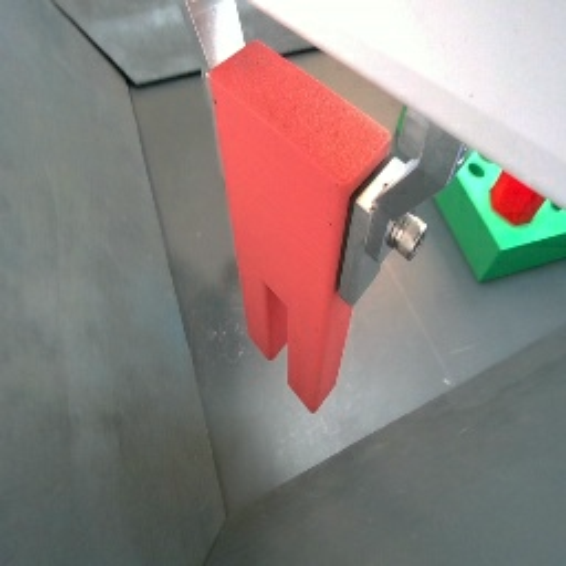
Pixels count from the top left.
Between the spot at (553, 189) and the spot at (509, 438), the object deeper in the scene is the spot at (509, 438).
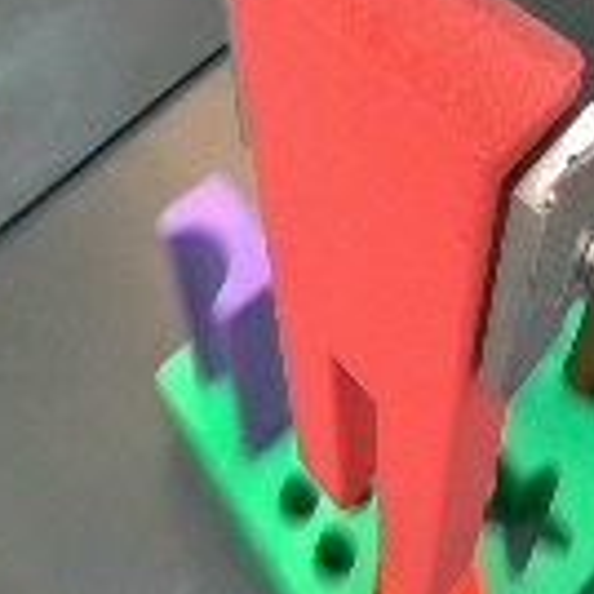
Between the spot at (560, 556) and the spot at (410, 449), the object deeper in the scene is the spot at (560, 556).
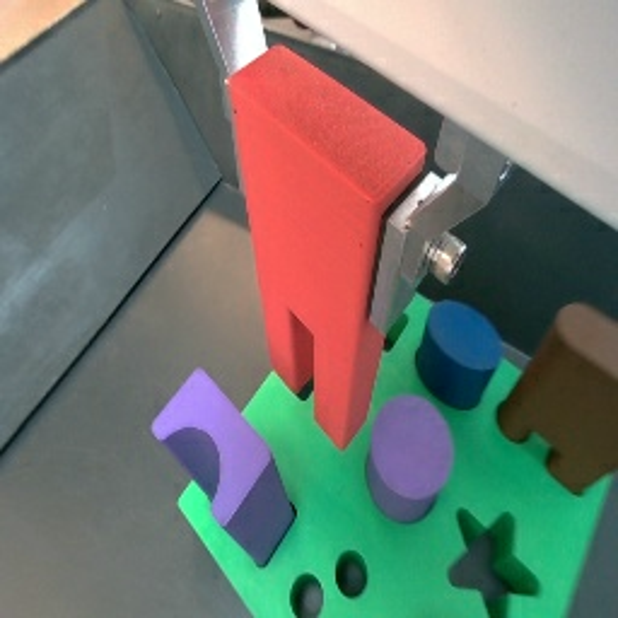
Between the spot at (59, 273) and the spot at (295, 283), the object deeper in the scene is the spot at (59, 273).
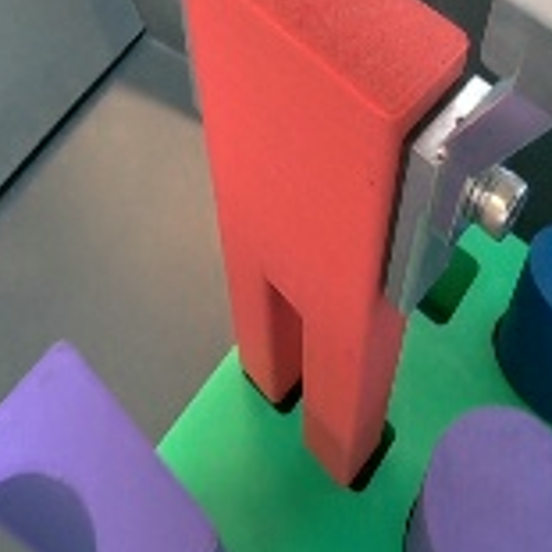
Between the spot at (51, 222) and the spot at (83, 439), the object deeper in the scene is the spot at (51, 222).
